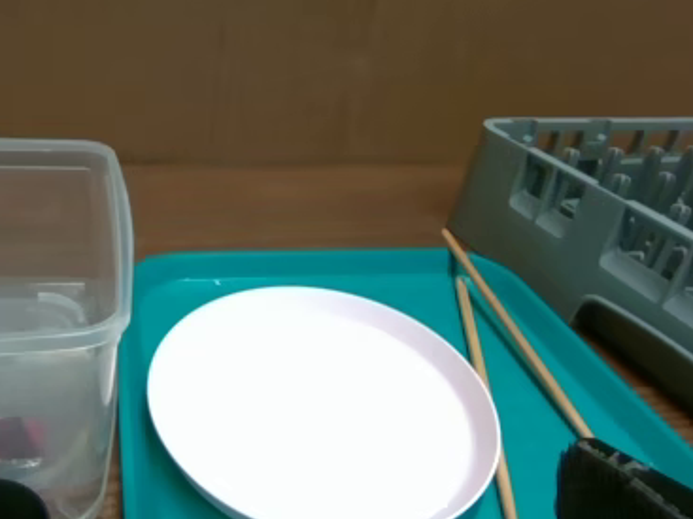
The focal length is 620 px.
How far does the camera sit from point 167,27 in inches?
20.85

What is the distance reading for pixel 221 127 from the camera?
23.63 inches

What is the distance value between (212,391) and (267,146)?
0.354 meters

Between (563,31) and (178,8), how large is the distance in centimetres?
42.1

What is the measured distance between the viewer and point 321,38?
1.942 feet

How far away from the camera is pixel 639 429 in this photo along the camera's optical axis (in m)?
0.383

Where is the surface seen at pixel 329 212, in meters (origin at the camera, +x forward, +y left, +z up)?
(0.569, 0.017, 0.044)

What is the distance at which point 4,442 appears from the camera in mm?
213

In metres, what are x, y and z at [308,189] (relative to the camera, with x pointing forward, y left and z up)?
(0.602, 0.038, 0.069)

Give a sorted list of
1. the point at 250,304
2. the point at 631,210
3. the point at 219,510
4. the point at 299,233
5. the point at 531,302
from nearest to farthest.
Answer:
the point at 219,510, the point at 250,304, the point at 631,210, the point at 531,302, the point at 299,233

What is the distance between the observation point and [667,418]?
1.349 feet

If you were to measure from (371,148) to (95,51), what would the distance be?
0.303 meters

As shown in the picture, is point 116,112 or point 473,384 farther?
point 116,112

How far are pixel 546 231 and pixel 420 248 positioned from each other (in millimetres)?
96

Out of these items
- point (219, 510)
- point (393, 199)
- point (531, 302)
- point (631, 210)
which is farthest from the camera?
point (393, 199)

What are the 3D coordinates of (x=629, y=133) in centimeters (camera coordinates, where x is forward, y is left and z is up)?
(66.3, -28.6, 13.0)

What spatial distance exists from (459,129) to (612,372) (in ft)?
1.226

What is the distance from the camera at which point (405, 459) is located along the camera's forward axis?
0.321 meters

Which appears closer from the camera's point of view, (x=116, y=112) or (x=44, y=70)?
(x=44, y=70)

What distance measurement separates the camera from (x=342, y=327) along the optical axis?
1.305 feet

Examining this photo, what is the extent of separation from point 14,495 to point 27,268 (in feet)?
0.641

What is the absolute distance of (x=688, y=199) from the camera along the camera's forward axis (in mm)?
660

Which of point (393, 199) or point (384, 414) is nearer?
point (384, 414)
